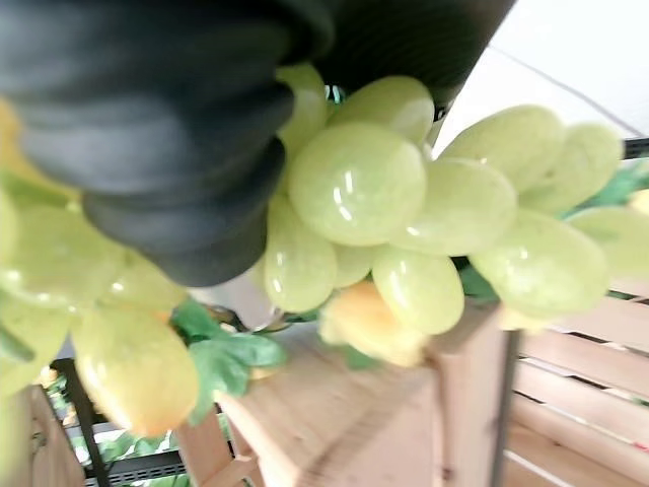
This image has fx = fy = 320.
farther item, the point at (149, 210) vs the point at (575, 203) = point at (575, 203)
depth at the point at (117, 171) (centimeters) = 4.8
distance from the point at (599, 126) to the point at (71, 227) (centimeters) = 12.4
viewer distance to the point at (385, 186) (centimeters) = 6.3
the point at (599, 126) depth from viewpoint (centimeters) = 7.6
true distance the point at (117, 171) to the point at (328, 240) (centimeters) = 4.5
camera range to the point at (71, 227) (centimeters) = 7.0
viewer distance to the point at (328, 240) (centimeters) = 7.8
